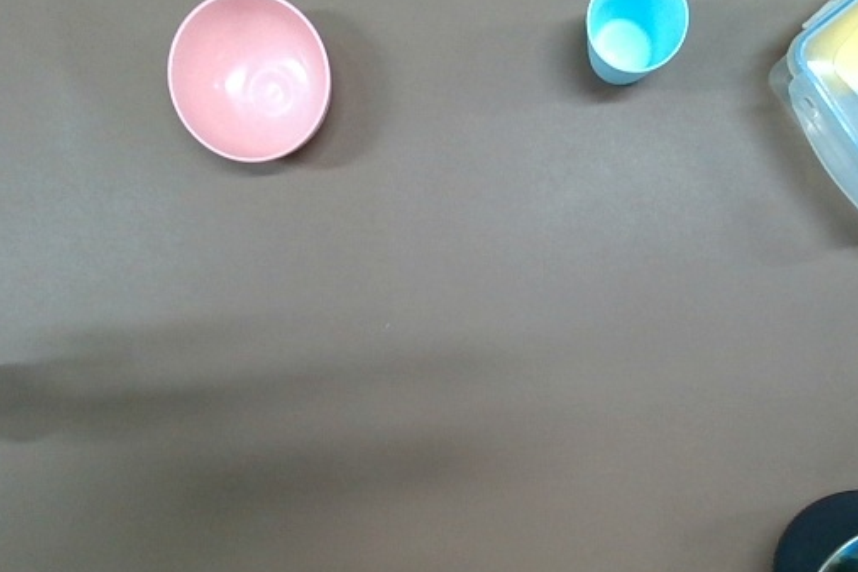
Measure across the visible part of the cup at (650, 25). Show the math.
True size ~ 8.1 cm
Endpoints: (586, 25), (687, 25)
Size in the image = 687 - 586 = 101 px
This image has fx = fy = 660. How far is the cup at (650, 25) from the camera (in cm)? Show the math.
Depth = focal length * true size / size in the image = 660 * 8.1 / 101 = 52.9 cm
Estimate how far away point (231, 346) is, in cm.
61.6
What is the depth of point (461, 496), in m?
0.633
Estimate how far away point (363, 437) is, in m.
0.627
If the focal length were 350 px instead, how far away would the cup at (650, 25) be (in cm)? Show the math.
Depth = focal length * true size / size in the image = 350 * 8.1 / 101 = 28.1 cm
